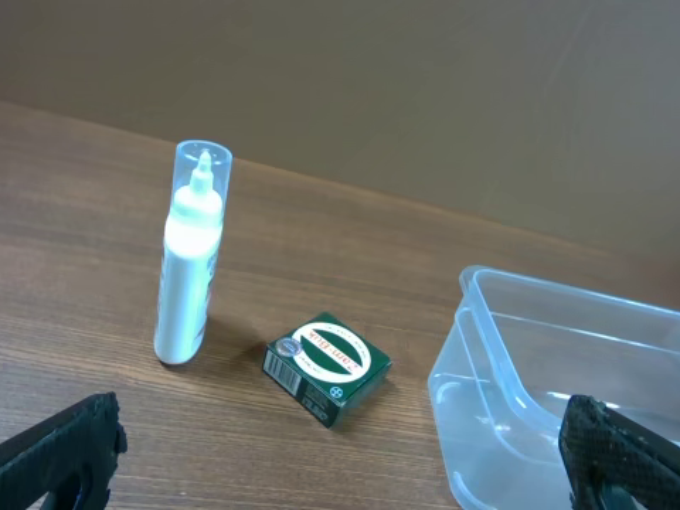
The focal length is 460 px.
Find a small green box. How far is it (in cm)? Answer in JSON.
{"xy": [325, 366], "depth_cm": 29.7}
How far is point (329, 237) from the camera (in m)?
0.490
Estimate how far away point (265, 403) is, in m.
0.292
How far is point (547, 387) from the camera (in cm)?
37.0
